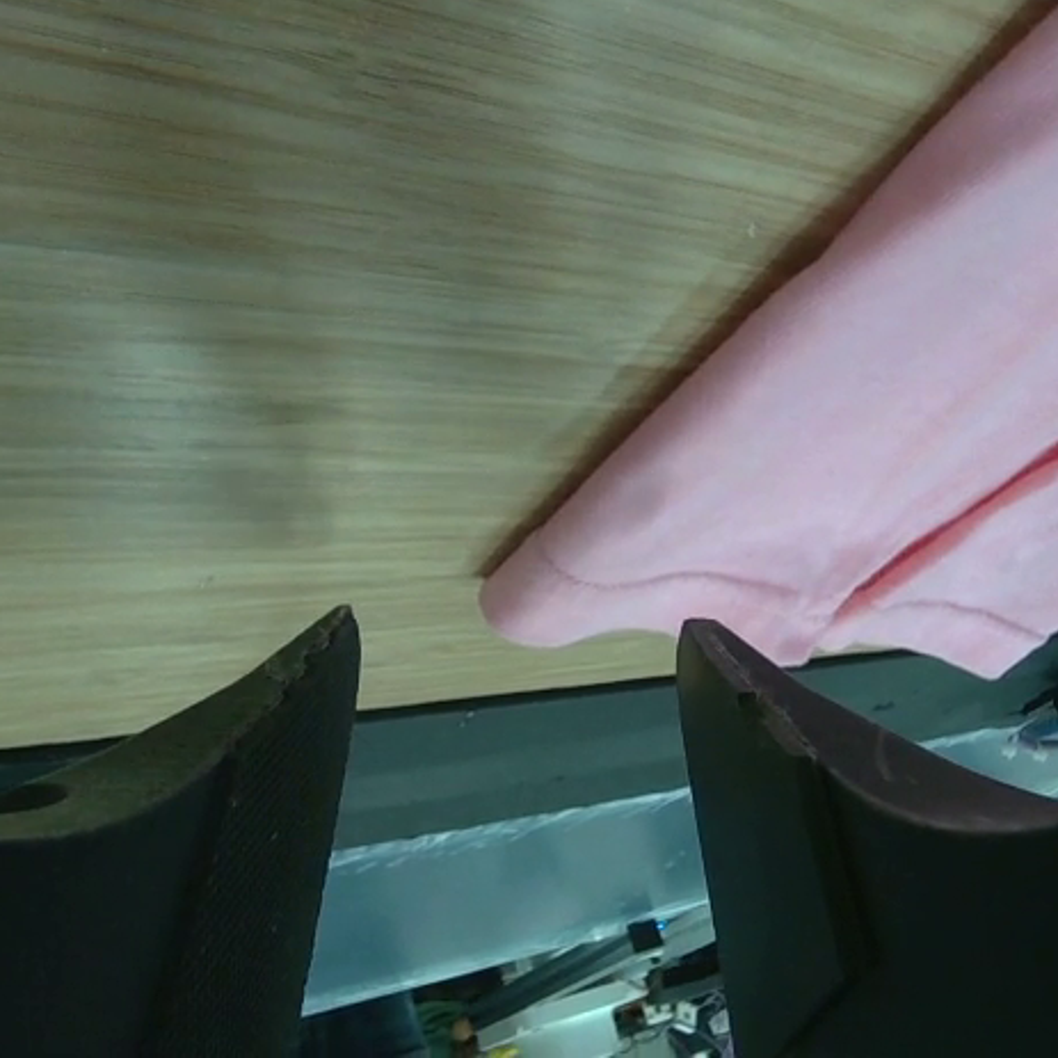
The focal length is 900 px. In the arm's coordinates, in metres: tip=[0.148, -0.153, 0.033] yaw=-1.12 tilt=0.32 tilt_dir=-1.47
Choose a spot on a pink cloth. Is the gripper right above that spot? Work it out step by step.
Pink cloth: at (1006, 401)
Going straight down, the gripper lands at: (481, 499)
Gap right in the image ≈ 0.110 m
Gap up in the image ≈ -0.004 m
Image right, in the arm's axes = (cos(yaw), sin(yaw)) = (cos(-1.12), sin(-1.12)) = (0.436, -0.900)
Image up, in the arm's axes = (-sin(yaw), cos(yaw)) = (0.900, 0.436)
Move = gap right × image right + gap up × image up = 0.110 × (0.436, -0.900) + (-0.004) × (0.900, 0.436) = (0.044, -0.101) m
New position = tip + move = (0.148, -0.153) + (0.044, -0.101) = (0.192, -0.254) m
Distance to move = √(0.044² + (-0.101)²) = 0.110 m
Lined up (within 0.02 m)? 0.110 ≥ 0.02, so no
